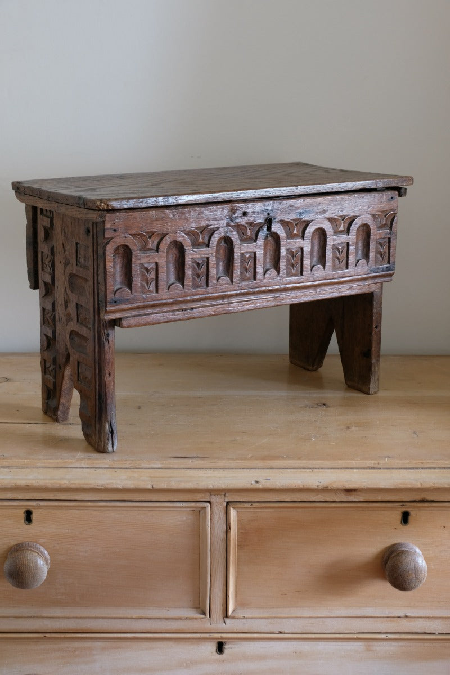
Could you tell me how far apart the spot at pixel x=192, y=549 and the plank leg located at x=348, y=335 really are?
A: 0.41 meters B: 0.17 meters C: 0.26 meters D: 0.63 meters

A

From the oak box lid located at x=203, y=186, how far is the carved side panel located at x=47, y=310?
A: 0.26 meters B: 0.05 meters C: 0.12 meters D: 0.57 meters

A

Is it the oak box lid located at x=203, y=186 or the plank leg located at x=348, y=335 that's closer to the camera?
A: the plank leg B: the oak box lid

B

What's the as-the-crow-flies distance from the wooden bible box located at x=205, y=265 to the carved front panel located at x=244, y=247?
A: 0.10 meters B: 0.06 meters

B

depth from camera for the wooden bible box located at x=205, y=265
A: 2.06 meters B: 1.37 meters C: 0.61 meters D: 0.92 meters

B

